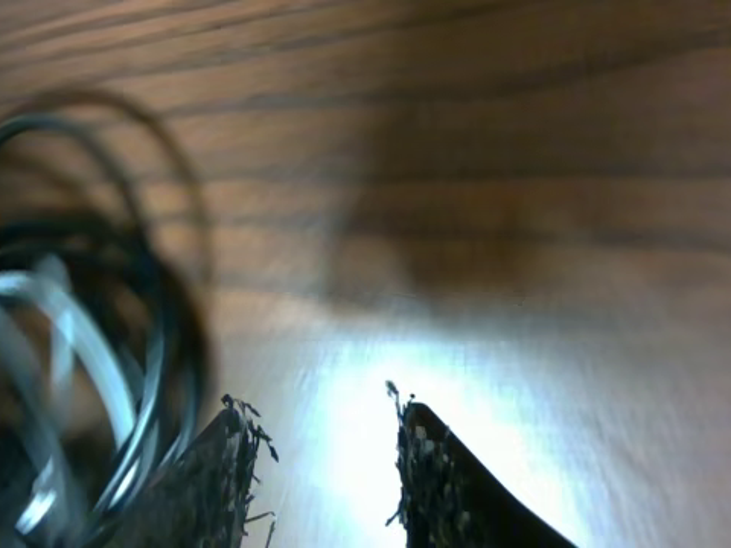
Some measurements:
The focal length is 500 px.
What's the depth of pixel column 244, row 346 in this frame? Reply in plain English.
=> Around 137 mm.
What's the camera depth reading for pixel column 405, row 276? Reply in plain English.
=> Around 124 mm.
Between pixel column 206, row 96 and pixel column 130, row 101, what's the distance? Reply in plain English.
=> Estimated: 24 mm.
